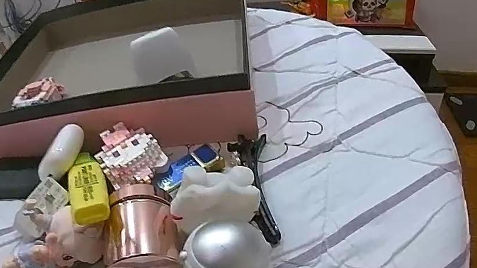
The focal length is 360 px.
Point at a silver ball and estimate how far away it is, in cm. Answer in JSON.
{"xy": [226, 257], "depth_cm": 18.2}
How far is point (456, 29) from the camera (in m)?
1.157
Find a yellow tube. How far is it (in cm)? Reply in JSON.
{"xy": [88, 188], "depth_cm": 21.4}
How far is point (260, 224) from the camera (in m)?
0.219
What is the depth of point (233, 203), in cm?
19.7
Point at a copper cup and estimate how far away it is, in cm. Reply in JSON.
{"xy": [141, 242], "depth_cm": 19.3}
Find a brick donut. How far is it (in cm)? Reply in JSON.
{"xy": [40, 93], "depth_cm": 34.1}
